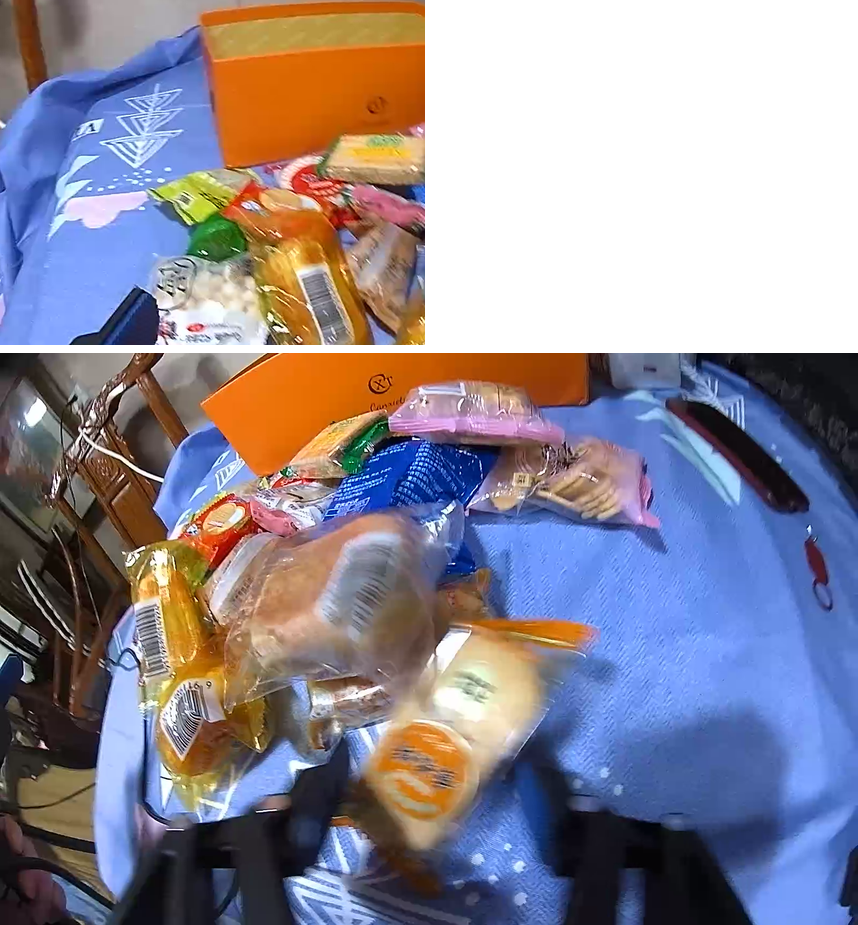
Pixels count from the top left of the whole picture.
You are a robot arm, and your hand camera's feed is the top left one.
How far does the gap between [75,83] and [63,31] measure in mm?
164

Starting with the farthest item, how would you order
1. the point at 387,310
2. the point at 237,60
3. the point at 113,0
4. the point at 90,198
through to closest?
1. the point at 113,0
2. the point at 90,198
3. the point at 237,60
4. the point at 387,310

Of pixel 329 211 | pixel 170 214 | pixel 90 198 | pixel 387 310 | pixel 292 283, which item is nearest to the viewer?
pixel 292 283

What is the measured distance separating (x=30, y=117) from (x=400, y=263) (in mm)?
476

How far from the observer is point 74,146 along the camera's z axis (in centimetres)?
50.6

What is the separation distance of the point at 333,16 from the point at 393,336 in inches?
18.02

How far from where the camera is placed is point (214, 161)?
16.77 inches

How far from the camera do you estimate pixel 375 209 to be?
268 millimetres

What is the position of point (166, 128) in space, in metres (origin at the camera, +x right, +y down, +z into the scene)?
(-0.059, -0.054, 0.501)

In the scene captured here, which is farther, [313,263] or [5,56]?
[5,56]

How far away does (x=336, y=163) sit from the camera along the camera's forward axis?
0.329 metres

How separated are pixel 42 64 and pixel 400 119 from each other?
47.2cm

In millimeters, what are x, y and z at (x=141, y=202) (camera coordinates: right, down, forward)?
(-70, 28, 386)

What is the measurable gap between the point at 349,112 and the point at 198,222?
191 mm

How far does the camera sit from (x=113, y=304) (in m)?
0.289

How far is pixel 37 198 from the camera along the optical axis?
0.511 m

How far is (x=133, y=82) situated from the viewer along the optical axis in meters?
0.634

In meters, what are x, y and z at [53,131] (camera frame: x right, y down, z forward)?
(-0.227, -0.057, 0.529)

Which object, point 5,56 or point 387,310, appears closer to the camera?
point 387,310

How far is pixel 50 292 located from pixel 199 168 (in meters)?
0.197

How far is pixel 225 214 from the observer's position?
0.939 feet

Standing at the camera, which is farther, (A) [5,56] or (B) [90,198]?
(A) [5,56]

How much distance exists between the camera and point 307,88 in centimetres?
35.7
